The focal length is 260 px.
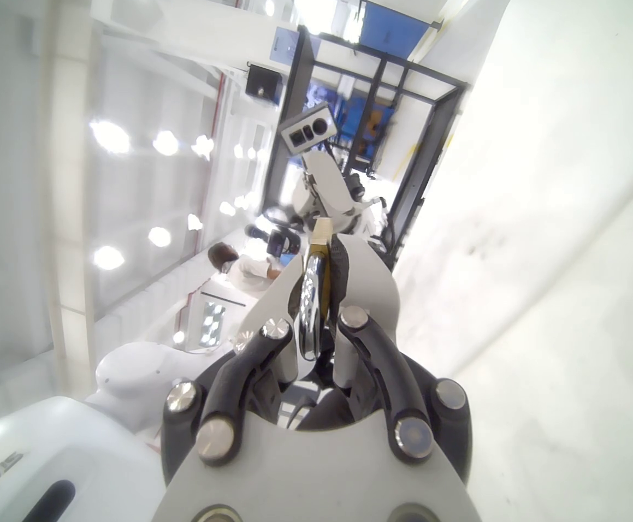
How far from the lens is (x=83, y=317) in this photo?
3.97 m

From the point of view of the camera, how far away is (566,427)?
15.4 cm

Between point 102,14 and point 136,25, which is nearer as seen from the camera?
point 102,14

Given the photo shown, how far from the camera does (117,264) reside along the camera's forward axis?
4.45 meters

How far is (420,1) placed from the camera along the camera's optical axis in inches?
126.95

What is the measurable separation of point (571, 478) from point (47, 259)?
5.32 meters

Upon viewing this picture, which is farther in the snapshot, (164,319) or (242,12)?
(164,319)

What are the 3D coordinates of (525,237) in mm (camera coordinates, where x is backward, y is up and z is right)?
(-238, 22, 198)

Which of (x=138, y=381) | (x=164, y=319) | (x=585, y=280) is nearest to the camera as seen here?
(x=585, y=280)

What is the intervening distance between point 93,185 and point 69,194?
31.8 cm

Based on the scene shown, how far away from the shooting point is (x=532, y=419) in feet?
0.59

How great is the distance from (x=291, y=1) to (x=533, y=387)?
5.41 metres

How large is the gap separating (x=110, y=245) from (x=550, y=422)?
536.1 centimetres

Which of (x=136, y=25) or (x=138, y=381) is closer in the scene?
(x=138, y=381)

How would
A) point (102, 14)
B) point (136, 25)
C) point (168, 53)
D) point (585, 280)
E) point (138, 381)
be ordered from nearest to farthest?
point (585, 280) → point (138, 381) → point (102, 14) → point (136, 25) → point (168, 53)

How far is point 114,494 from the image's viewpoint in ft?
0.79

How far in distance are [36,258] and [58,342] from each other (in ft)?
4.54

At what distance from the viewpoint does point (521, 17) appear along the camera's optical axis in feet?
1.09

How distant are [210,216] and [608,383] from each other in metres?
6.53

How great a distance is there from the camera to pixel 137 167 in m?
4.22

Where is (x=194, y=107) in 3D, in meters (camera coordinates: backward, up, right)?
(-4.849, 2.863, -2.287)

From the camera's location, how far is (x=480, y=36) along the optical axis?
79.13 inches

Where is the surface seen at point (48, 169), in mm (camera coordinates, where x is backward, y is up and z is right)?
(-3364, 1221, -3587)
